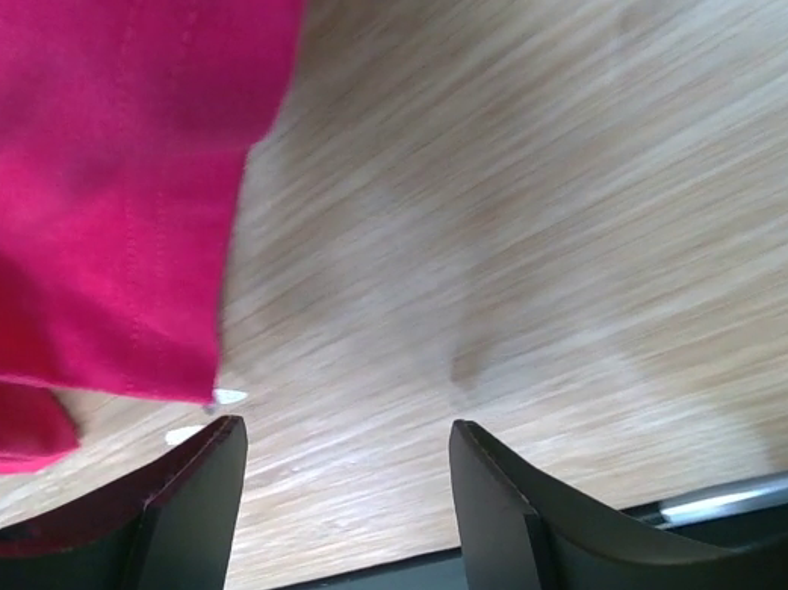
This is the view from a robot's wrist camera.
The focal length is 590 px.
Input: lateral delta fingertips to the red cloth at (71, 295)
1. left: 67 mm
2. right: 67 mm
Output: 1.
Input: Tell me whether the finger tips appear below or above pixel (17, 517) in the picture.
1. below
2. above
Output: 2.
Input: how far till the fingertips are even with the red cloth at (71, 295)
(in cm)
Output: 2.2 cm.
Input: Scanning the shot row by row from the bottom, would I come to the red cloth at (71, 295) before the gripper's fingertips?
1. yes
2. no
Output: 2.
